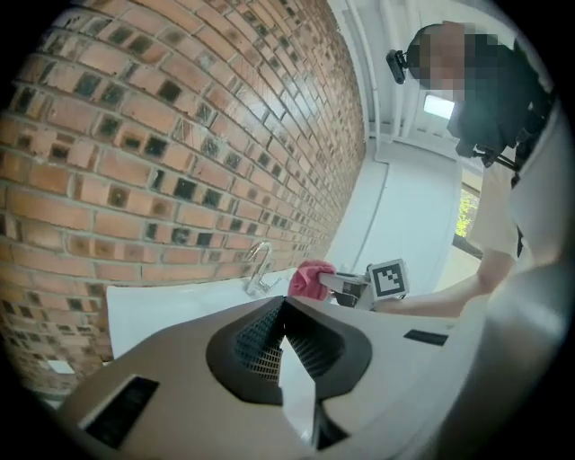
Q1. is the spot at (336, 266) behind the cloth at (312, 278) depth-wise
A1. Yes.

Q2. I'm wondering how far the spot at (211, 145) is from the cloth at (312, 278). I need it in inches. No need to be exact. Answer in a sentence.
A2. The actual distance between the cloth at (312, 278) and the spot at (211, 145) is close to 16in.

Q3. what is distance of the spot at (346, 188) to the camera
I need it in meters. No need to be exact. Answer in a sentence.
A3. The distance between the lens and the spot at (346, 188) is 1.35m.

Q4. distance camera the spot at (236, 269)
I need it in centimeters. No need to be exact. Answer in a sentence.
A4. The camera is separated from the spot at (236, 269) by 54cm.

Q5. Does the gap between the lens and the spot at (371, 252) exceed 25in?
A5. Yes.

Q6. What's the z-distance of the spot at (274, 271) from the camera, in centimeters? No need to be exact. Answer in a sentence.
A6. Seen from the camera, the spot at (274, 271) lies at a depth of 80cm.

